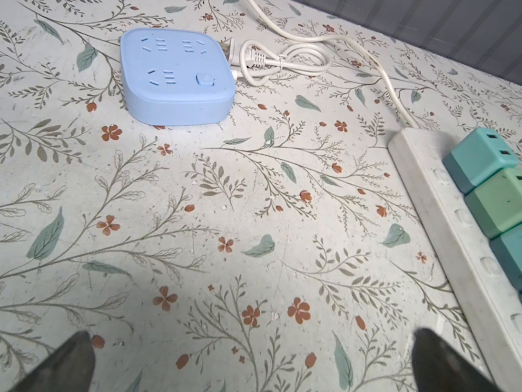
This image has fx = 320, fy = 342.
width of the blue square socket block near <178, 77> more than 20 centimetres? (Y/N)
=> N
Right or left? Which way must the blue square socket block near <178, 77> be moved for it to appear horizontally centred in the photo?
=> right
